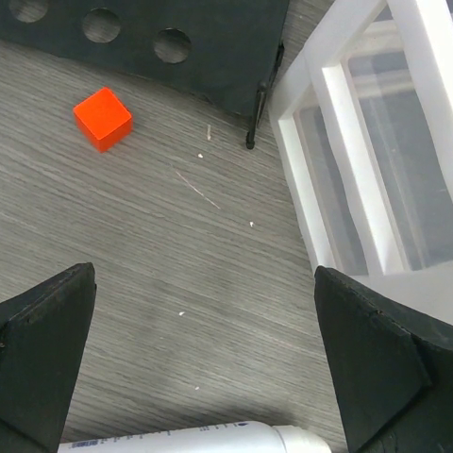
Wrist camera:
Prompt: After a 0.06 metres push forward along its pointing axis, is the end effector still shy of the small orange cube at [103, 117]?
Response: Yep

Prompt: Whether the small orange cube at [103, 117] is to the gripper's right.
Response: Nope

